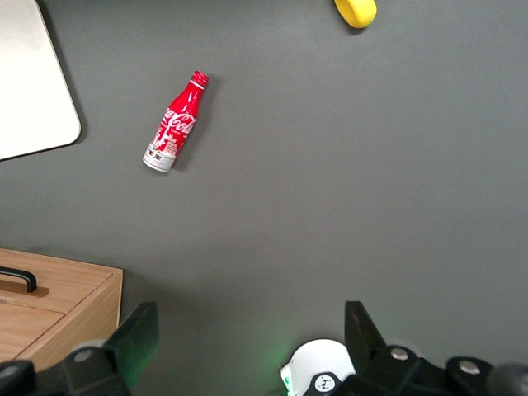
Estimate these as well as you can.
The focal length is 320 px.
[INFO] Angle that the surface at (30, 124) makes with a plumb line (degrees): 90
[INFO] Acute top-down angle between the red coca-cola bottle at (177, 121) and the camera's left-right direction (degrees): 59
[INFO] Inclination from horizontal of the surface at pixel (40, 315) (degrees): 87
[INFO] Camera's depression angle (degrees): 77
